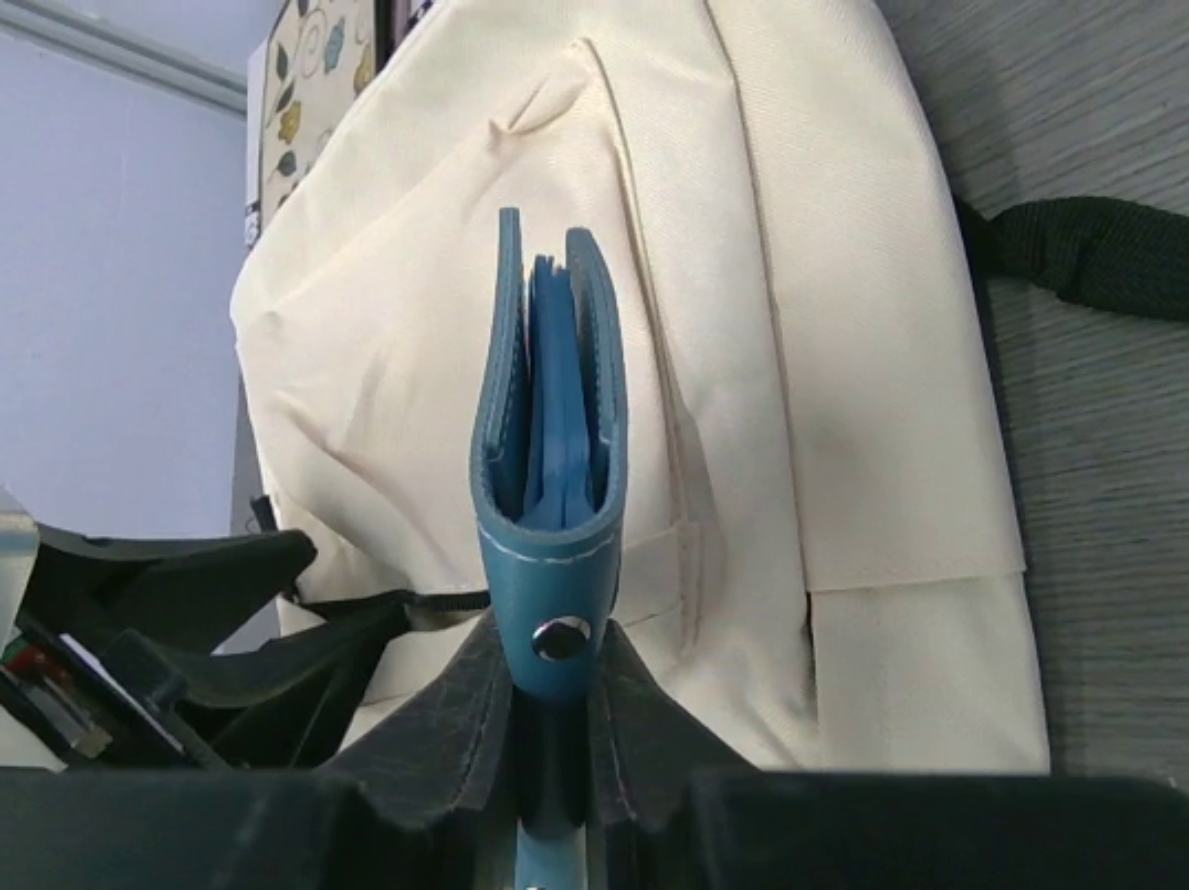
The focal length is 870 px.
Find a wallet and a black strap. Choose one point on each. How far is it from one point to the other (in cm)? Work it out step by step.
Wallet: at (555, 442), depth ≈ 10.2 cm
Black strap: at (1141, 263), depth ≈ 18.9 cm
Gap across the image ≈ 13.7 cm
Depth gap = 18.9 − 10.2 = 8.7 cm
Distance = √(gap across the image² + depth gap²) = √(13.7² + 8.7²) = 16.2 cm
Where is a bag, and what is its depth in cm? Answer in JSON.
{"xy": [809, 332], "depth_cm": 20.3}
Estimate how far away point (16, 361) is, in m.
0.720
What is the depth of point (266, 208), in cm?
68.7
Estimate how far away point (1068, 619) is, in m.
0.200
